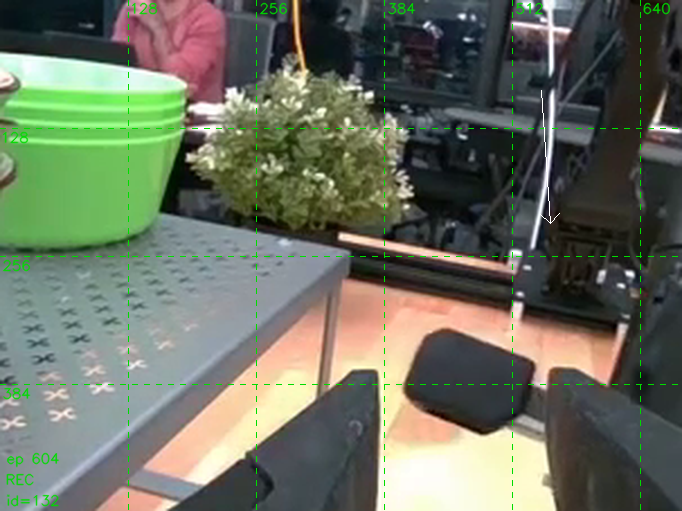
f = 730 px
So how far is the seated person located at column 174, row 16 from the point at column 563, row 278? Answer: about 205.8 cm
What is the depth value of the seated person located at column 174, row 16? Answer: about 245.4 cm
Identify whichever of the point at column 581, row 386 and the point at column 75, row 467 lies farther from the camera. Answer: the point at column 75, row 467
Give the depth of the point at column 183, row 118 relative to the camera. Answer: about 32.8 cm
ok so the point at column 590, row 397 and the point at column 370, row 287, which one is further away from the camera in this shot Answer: the point at column 370, row 287
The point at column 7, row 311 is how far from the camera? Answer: about 24.4 cm
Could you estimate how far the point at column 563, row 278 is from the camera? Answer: about 72.3 cm
